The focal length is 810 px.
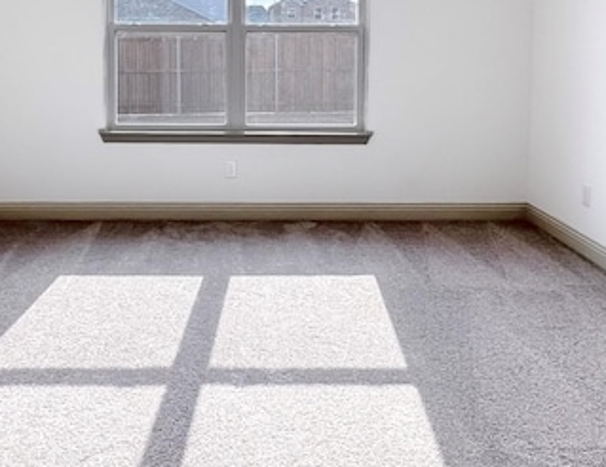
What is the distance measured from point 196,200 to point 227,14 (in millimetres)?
1242

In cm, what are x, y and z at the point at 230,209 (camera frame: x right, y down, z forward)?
(-48, -16, 538)

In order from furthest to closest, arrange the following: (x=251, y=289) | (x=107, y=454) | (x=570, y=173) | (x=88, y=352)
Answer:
(x=570, y=173) → (x=251, y=289) → (x=88, y=352) → (x=107, y=454)

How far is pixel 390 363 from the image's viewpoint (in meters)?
3.14

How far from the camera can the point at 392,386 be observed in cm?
295

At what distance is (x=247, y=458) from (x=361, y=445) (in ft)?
1.15

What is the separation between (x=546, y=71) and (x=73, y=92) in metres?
3.00

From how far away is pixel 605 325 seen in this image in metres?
3.62

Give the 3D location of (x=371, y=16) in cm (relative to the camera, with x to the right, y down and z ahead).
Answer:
(44, -140, 519)

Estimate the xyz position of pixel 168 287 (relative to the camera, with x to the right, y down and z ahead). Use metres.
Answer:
(-0.66, 0.26, 3.97)

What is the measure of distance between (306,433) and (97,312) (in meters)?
1.40

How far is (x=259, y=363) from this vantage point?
310 cm

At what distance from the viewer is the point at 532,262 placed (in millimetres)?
4569

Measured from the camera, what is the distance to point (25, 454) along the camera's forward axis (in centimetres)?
236

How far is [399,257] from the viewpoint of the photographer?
463 centimetres

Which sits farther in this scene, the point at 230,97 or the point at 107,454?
the point at 230,97

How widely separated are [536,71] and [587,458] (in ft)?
10.9

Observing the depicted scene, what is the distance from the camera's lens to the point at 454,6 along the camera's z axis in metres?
5.23

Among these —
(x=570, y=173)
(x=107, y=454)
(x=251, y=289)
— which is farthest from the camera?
(x=570, y=173)

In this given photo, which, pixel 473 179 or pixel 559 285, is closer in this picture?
pixel 559 285

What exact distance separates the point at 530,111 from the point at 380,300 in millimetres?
2198

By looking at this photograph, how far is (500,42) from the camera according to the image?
5.31 m

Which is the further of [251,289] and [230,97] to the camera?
[230,97]
